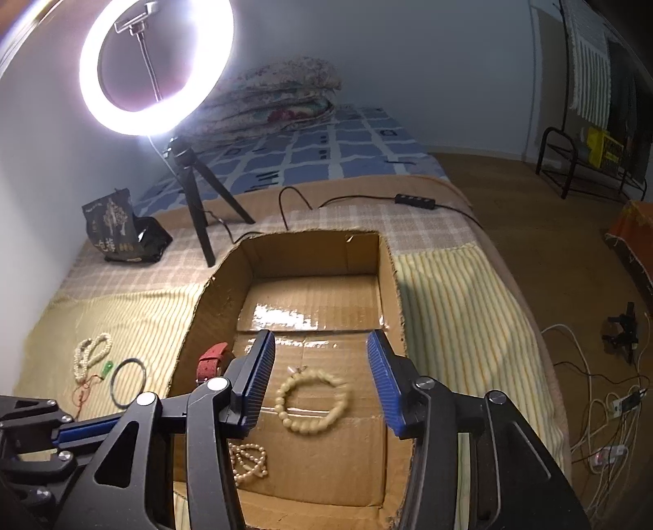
Q1. What's the 3D distance the point at x=141, y=400 to the point at x=214, y=336? Give it in cm. Round it. Tell me briefly.
A1. The distance separating the point at x=141, y=400 and the point at x=214, y=336 is roughly 17 centimeters.

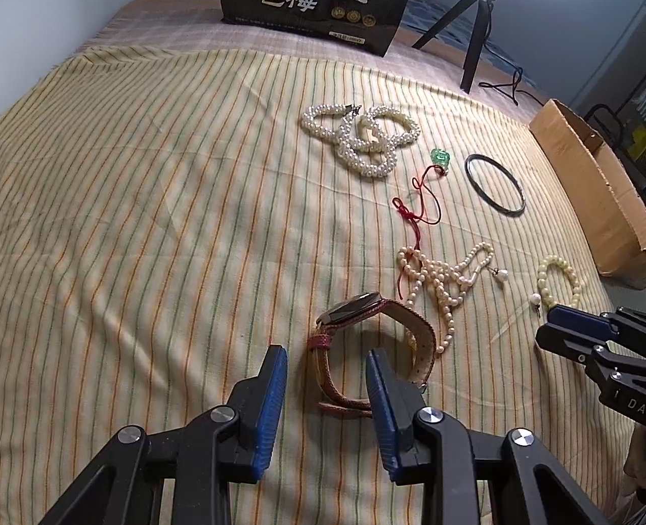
Q2. What's the 3D distance the point at x=101, y=88 to the point at x=336, y=232? Give it in cm. Round it. Tell me briefly.
A2. The distance separating the point at x=101, y=88 and the point at x=336, y=232 is roughly 26 centimeters.

